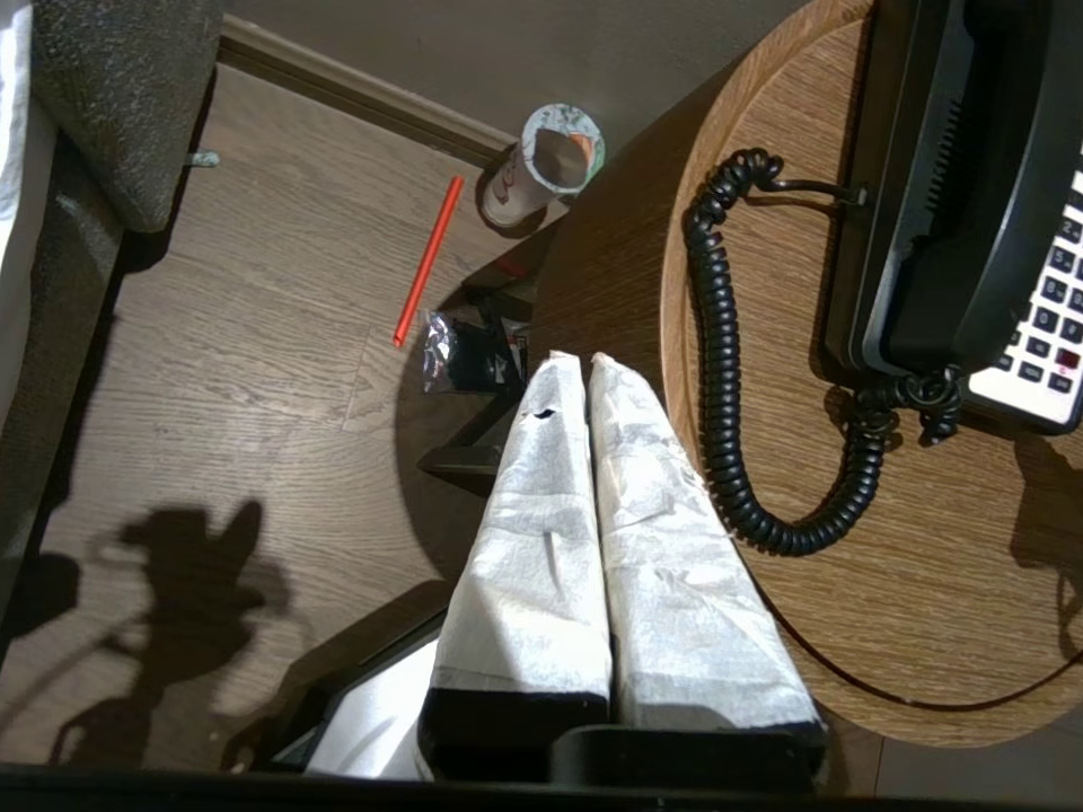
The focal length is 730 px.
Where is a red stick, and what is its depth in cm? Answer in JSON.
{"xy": [455, 184], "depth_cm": 93.9}
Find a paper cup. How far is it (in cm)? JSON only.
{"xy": [555, 159], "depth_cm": 79.6}
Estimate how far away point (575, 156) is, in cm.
79.7
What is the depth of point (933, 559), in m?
0.386
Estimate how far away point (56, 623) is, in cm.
76.2
